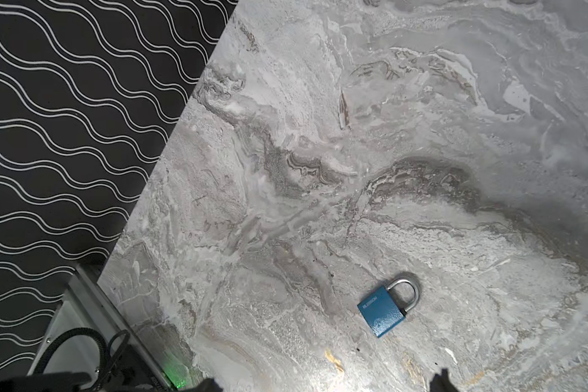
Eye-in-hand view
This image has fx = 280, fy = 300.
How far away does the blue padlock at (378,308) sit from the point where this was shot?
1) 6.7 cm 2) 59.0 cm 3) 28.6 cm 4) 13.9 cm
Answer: 3)
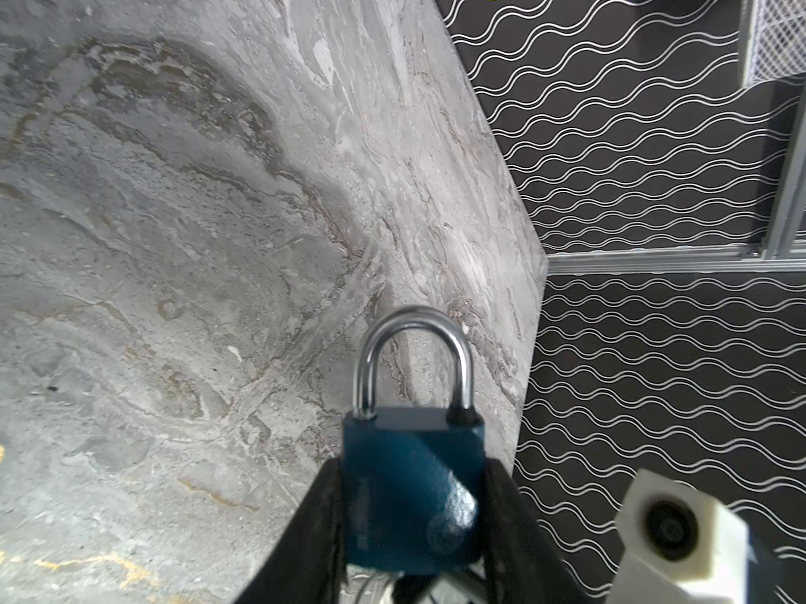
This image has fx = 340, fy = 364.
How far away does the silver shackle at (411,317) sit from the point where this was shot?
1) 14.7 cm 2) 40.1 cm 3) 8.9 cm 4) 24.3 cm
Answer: 3)
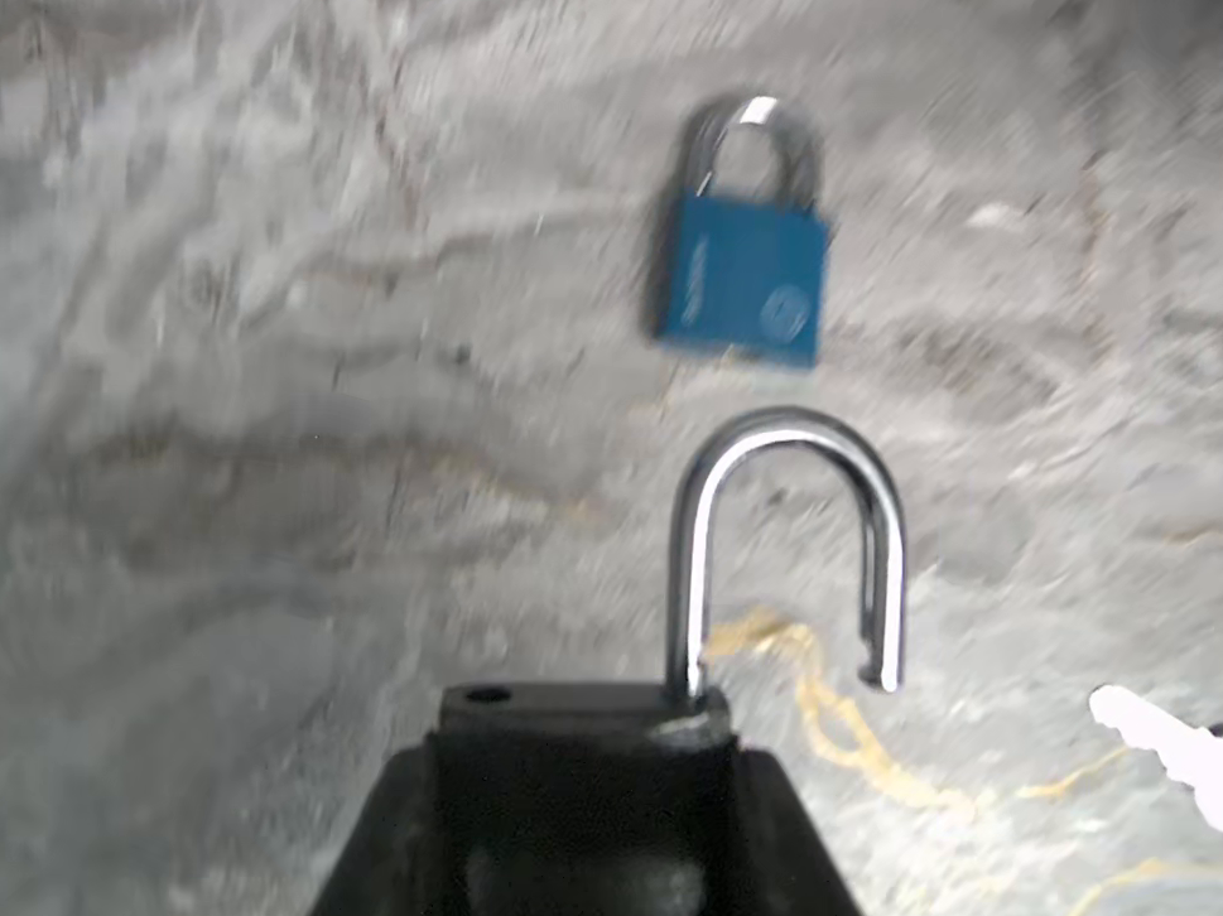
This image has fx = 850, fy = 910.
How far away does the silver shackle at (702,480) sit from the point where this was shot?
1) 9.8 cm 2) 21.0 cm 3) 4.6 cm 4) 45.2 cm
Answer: 1)
